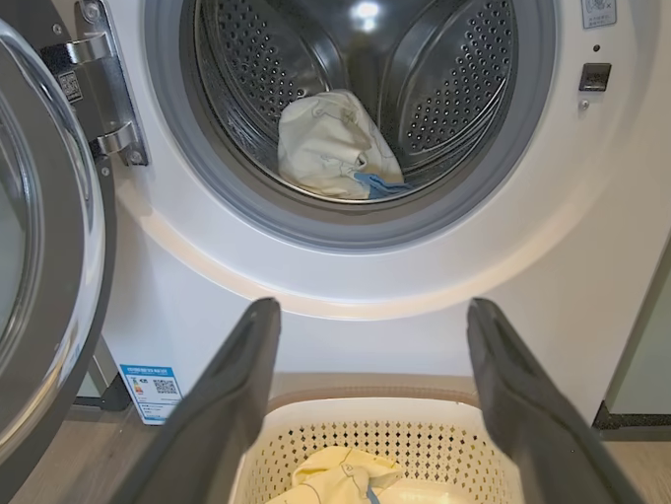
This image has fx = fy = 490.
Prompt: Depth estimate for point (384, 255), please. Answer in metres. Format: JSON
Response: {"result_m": 0.498}

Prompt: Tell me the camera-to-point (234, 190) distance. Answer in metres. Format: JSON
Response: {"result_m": 0.475}

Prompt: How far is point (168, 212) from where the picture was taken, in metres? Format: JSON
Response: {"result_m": 0.497}

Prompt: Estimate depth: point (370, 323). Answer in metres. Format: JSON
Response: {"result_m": 0.527}

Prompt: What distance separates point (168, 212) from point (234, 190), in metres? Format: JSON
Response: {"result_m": 0.075}

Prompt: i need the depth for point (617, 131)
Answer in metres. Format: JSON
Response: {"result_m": 0.387}

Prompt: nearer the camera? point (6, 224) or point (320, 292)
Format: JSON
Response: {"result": "point (6, 224)"}

